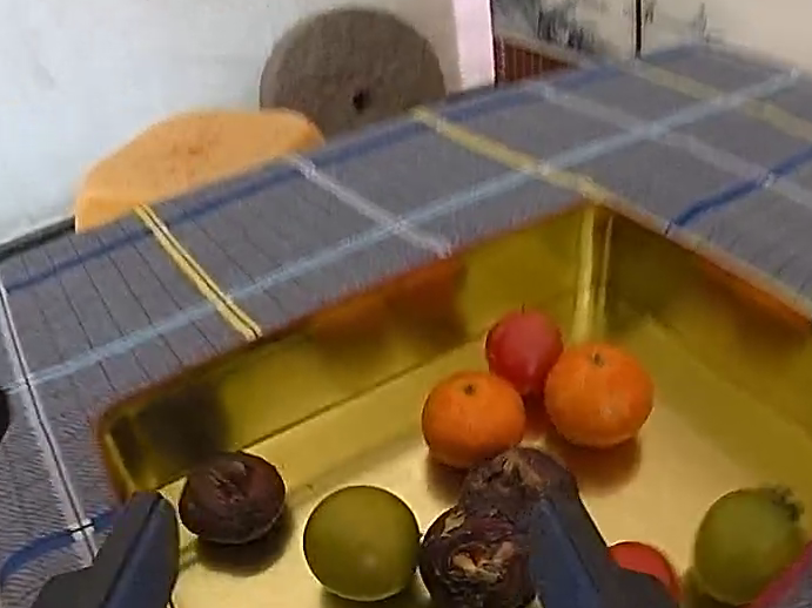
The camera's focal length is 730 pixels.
### If a pointer moved straight across the picture from right to left, would it pass the red tomato seen at <523, 345> before the green fruit seen at <360, 536>?
A) yes
B) no
A

### Suppose the red tomato seen at <523, 345> leans over sideways onto the green fruit seen at <360, 536>. Which side of the red tomato seen at <523, 345> should be propped, right or left, camera's view?
A) right
B) left
B

### Which side of the photo, top or bottom, should a crop start from so that the red tomato seen at <523, 345> disappears before the green fruit seen at <360, 536>?
A) bottom
B) top
B

